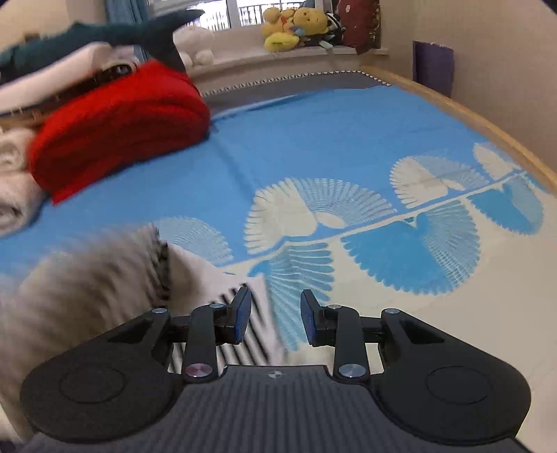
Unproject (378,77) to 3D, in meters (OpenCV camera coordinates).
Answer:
(0.472, -0.731, 0.981)

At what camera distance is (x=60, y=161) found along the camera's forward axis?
52.9 cm

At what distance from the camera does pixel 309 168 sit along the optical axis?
52.9cm

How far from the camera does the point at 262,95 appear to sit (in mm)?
898

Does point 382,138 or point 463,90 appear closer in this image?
point 382,138

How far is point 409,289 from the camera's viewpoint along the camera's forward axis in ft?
1.043

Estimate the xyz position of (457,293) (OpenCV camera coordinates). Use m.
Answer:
(0.254, 0.082, 0.298)

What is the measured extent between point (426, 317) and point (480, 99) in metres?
1.153

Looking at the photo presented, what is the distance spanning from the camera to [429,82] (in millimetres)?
897

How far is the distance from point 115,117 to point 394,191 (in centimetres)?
66.9

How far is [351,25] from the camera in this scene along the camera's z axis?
94.9cm

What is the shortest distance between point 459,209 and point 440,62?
3.117 feet

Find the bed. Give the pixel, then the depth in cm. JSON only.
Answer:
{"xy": [313, 139], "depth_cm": 61.4}

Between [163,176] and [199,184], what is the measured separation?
125 millimetres

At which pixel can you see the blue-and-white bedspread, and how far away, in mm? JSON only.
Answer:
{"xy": [383, 251], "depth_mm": 368}

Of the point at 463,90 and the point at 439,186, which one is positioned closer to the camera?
the point at 439,186

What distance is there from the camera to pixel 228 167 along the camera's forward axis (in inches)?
22.52

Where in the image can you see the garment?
[104,279]

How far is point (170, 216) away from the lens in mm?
484

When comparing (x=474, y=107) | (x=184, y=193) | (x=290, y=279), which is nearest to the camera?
(x=290, y=279)
